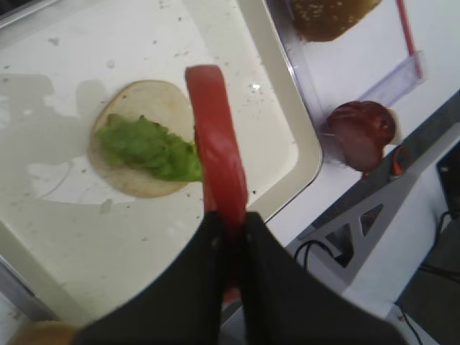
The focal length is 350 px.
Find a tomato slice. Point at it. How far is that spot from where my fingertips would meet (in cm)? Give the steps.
Where the fingertips would meet: pixel (233, 236), depth ≈ 12.1 cm
Tomato slice: pixel (224, 177), depth ≈ 10.5 cm
Ahead = object depth - fingertip depth = 10.5 - 12.1 = -1.6 cm
Right of the fingertips ≈ -0.3 cm
Down from the fingertips ≈ -2.1 cm
Total distance = √(ahead² + right² + down²) = √((-1.6)² + (-0.3)² + (-2.1)²) = 2.7 cm
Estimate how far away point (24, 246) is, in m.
0.247
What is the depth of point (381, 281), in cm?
53.2
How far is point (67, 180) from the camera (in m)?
0.254
